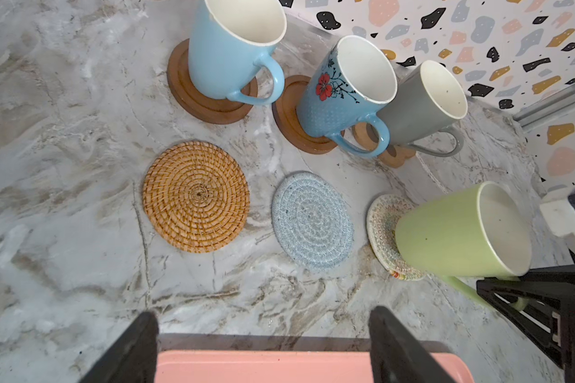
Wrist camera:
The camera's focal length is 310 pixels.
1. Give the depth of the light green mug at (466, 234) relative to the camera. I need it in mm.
It's roughly 285 millimetres from the lens.
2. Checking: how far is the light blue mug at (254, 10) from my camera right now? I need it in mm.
It's roughly 313 millimetres from the lens.
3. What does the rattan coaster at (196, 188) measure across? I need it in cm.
Best guess: 10.3 centimetres.
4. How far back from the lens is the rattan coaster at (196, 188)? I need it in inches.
I'd estimate 12.1 inches.
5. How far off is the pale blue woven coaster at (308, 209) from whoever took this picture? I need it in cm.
About 35.3 centimetres.
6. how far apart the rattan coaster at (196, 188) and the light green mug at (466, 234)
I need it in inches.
I'd say 10.2 inches.
